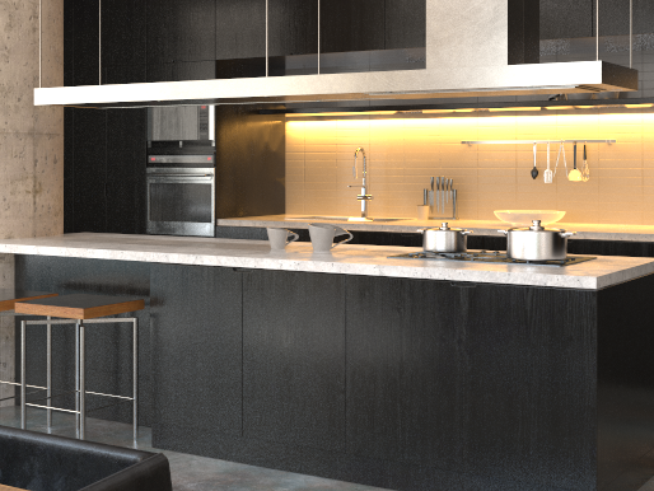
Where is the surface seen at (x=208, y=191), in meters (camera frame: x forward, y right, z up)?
(8.64, -0.92, 0.42)

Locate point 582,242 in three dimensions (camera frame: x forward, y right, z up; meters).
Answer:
(7.20, 1.60, 0.03)

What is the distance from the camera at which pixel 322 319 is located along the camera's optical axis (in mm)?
4981

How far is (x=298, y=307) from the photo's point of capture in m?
5.04

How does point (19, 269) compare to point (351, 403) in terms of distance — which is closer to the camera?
point (351, 403)

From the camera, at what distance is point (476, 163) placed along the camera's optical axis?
8.61 meters

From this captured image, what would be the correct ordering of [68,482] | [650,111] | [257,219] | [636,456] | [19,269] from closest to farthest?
[68,482] → [636,456] → [19,269] → [650,111] → [257,219]

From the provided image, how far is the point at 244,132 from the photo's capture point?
351 inches

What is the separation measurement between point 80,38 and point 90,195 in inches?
51.5

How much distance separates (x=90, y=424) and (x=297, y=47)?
11.1 feet

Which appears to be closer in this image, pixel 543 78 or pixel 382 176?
pixel 543 78

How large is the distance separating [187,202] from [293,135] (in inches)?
47.2

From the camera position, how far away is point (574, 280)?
4406 mm

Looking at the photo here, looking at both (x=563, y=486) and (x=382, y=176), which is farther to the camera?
(x=382, y=176)

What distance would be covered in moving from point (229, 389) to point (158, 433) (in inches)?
19.8

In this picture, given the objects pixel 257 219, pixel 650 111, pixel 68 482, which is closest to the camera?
pixel 68 482

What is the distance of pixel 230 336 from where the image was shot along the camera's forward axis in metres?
5.23

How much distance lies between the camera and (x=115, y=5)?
900 centimetres

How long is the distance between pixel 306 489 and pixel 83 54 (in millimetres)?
5408

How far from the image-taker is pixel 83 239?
20.7ft

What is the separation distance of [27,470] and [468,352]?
2334 millimetres

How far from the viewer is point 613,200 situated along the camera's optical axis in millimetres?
8103

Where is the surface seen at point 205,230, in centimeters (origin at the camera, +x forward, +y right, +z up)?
(867, -94, 11)
